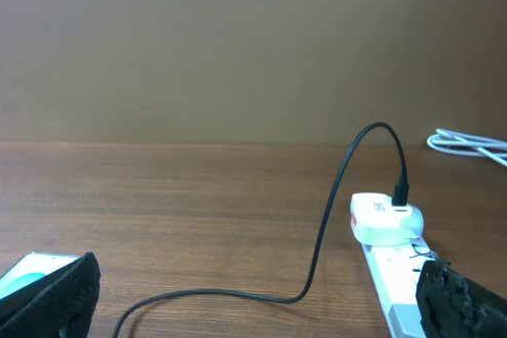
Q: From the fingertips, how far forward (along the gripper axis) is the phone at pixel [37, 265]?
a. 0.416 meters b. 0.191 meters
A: b
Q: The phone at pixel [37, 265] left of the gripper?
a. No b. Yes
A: b
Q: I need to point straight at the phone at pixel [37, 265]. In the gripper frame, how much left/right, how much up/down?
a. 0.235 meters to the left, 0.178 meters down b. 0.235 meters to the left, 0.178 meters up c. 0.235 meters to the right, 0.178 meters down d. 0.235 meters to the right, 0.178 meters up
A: a
